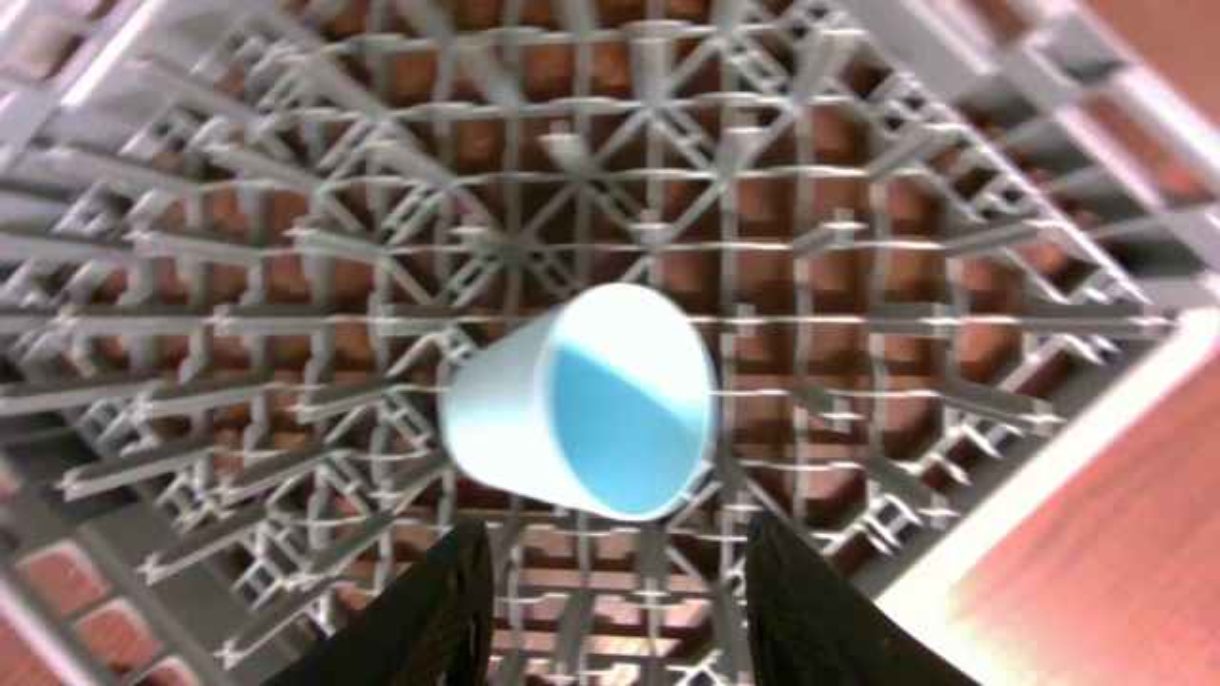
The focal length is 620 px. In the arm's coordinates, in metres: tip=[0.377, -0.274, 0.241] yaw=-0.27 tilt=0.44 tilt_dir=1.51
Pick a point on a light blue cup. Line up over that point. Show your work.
Light blue cup: at (616, 361)
Spot straight below the gripper: (641, 437)
Error right in the image ≈ -0.009 m
Error up in the image ≈ 0.026 m
Image right, in the arm's axes = (cos(yaw), sin(yaw)) = (cos(-0.27), sin(-0.27)) = (0.964, -0.267)
Image up, in the arm's axes = (-sin(yaw), cos(yaw)) = (0.267, 0.964)
Move = error right · image right + error up · image up = -0.009 · (0.964, -0.267) + 0.026 · (0.267, 0.964) = (-0.002, 0.027) m
Goal = tip + move = (0.377, -0.274) + (-0.002, 0.027) = (0.375, -0.247) m
Distance to move = √((-0.002)² + 0.027²) = 0.027 m
Lined up already (within 0.02 m)? 0.027 ≥ 0.02, so no
